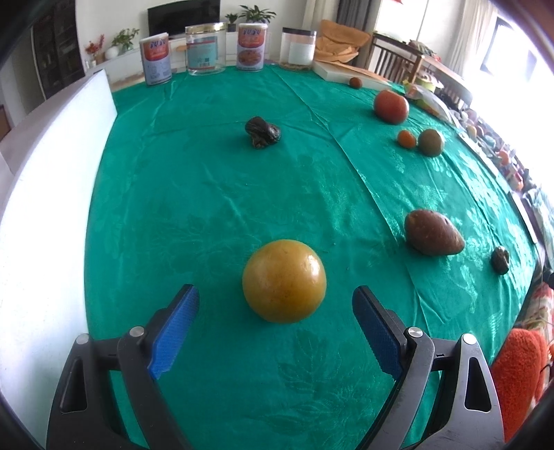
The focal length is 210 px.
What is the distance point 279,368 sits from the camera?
0.114 metres

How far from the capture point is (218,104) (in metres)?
0.274

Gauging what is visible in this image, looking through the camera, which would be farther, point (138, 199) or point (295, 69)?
point (295, 69)

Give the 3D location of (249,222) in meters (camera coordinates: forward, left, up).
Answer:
(0.169, 0.020, 0.005)

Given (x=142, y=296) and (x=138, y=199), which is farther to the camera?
(x=138, y=199)

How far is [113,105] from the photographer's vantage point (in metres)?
0.240

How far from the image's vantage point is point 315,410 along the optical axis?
0.323ft

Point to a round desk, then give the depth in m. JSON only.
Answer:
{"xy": [215, 194], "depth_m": 0.181}

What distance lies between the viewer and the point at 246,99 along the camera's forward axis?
0.289 m

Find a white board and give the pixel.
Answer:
(45, 215)

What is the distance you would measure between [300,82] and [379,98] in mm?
167

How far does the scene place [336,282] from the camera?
14.8 cm

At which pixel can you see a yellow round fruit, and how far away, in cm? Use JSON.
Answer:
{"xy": [284, 280], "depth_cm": 10.0}

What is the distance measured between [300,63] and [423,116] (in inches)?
13.20

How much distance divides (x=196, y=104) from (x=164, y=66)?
190 mm

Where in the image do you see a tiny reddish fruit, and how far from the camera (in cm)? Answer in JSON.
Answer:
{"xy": [355, 82], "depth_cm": 38.0}

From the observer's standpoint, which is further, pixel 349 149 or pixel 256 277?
pixel 349 149

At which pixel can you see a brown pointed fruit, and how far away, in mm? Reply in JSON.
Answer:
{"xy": [433, 234], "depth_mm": 143}

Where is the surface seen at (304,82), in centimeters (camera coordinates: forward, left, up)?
(36.3, -6.1, 30.2)

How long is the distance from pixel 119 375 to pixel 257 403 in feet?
0.320

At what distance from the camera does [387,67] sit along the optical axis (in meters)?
1.468

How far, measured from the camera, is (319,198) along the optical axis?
190 millimetres
